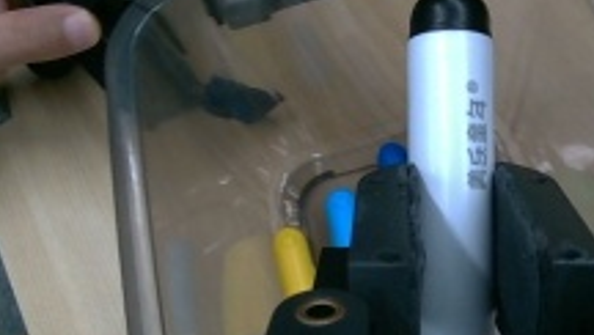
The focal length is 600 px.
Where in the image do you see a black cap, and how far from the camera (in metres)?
[449,12], 0.102 metres

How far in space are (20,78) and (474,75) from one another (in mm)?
344

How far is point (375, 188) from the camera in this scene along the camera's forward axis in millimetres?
90

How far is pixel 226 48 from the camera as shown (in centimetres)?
24.6

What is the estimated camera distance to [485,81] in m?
0.101

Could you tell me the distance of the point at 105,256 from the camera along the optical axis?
1.064ft

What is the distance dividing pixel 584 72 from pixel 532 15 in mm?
38

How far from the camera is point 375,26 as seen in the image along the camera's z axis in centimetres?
34.1

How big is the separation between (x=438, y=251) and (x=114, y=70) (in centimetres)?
14.2

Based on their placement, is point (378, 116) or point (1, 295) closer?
point (378, 116)

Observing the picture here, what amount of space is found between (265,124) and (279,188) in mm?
38

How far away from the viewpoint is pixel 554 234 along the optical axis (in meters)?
0.073

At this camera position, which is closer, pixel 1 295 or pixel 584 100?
pixel 584 100

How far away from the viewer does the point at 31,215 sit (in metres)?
0.345

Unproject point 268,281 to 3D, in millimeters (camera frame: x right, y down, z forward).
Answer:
(-13, 55, 296)

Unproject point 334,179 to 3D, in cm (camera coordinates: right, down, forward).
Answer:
(2.0, 0.6, 30.9)

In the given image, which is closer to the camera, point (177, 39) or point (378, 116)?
point (177, 39)

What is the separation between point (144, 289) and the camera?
172 millimetres
